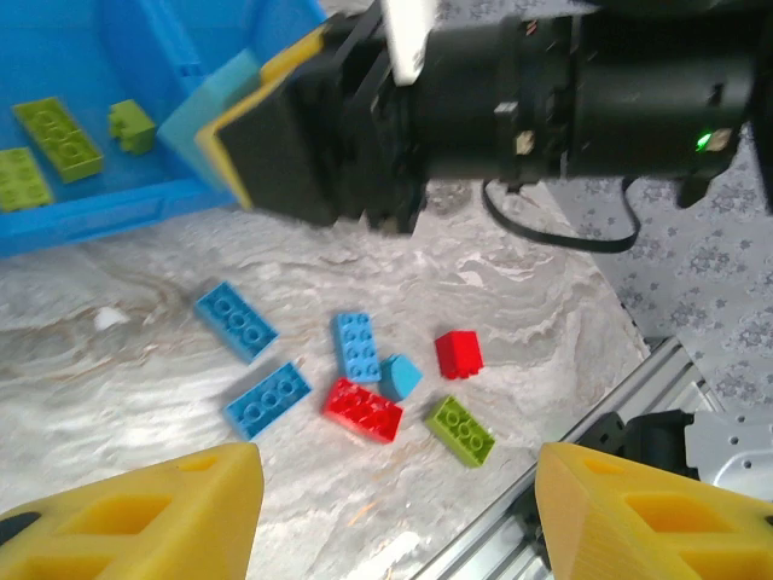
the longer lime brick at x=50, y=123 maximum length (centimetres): 7
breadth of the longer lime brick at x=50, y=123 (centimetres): 3
